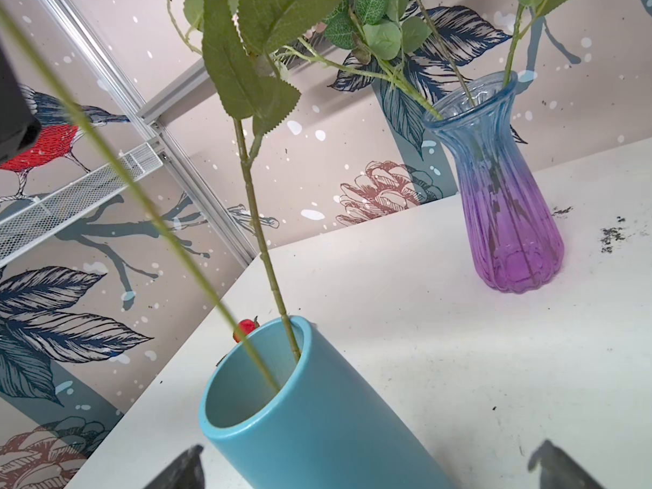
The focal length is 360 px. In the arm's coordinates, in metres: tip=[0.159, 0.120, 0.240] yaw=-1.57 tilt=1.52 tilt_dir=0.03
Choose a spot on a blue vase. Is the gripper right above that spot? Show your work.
Blue vase: at (338, 477)
Spot straight below the gripper: below the picture
Error right in the picture: about -0.057 m
Error up in the picture: about 0.051 m
Picture right, in the arm's axes = (cos(yaw), sin(yaw)) = (cos(-1.57), sin(-1.57)) = (0.001, -1.000)
Picture up, in the arm's axes = (-sin(yaw), cos(yaw)) = (1.000, 0.001)
Move = error right * picture right + error up * picture up = -0.057 * (0.001, -1.000) + 0.051 * (1.000, 0.001) = (0.051, 0.057) m
Target = tip + move = (0.159, 0.120) + (0.051, 0.057) = (0.210, 0.177) m
Length of the move = sqrt(0.051^2 + 0.057^2) = 0.076 m
Lined up (within 0.02 m)? 0.076 >= 0.02, so no
